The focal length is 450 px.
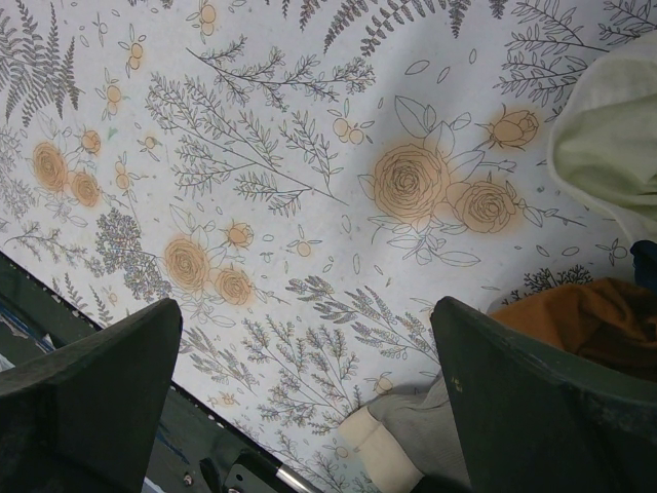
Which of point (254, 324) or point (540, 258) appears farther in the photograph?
point (254, 324)

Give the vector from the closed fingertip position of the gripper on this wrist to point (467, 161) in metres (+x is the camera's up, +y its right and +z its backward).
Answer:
(0.062, 0.077, -0.077)

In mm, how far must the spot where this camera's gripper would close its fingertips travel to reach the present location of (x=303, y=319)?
146

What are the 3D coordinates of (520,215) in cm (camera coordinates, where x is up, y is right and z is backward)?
(1.5, 9.5, -22.3)

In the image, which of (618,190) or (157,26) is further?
(157,26)

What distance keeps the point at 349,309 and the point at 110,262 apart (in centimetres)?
20.4

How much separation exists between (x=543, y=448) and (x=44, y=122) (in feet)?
1.271

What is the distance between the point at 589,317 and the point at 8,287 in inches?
18.88

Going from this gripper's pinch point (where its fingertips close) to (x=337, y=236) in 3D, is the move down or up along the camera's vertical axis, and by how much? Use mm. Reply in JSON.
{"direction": "up", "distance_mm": 26}

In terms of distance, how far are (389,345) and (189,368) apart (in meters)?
0.170

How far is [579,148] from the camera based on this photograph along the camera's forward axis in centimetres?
19.9

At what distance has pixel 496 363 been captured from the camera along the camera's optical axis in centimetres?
10.1

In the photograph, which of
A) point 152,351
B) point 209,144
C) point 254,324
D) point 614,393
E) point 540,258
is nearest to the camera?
point 614,393

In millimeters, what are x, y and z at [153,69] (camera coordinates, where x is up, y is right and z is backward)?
(115, -114, -283)

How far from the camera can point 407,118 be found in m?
0.231

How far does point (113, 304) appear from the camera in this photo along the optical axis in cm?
36.2

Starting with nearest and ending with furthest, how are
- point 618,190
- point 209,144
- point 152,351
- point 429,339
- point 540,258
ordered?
1. point 152,351
2. point 618,190
3. point 540,258
4. point 429,339
5. point 209,144

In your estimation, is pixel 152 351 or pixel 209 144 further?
pixel 209 144

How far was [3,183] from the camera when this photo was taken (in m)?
0.376

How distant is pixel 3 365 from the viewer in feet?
1.495

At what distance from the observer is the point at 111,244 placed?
344 millimetres

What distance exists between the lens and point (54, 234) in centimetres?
36.8

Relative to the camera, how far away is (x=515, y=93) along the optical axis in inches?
8.25

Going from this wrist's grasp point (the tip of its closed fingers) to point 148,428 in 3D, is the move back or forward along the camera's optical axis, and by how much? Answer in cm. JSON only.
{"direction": "back", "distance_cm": 3.4}

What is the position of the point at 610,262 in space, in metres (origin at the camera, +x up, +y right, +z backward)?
(-0.008, 0.133, -0.214)

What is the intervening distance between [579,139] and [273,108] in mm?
158

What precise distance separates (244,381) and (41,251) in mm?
222
